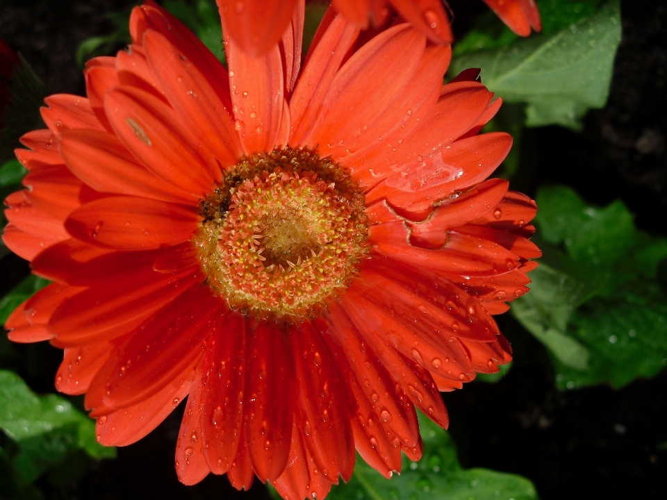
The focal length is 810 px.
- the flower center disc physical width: 3.0 cm
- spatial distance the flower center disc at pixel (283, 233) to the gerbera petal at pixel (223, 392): 3.9 cm
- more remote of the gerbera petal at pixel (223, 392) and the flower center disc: The flower center disc
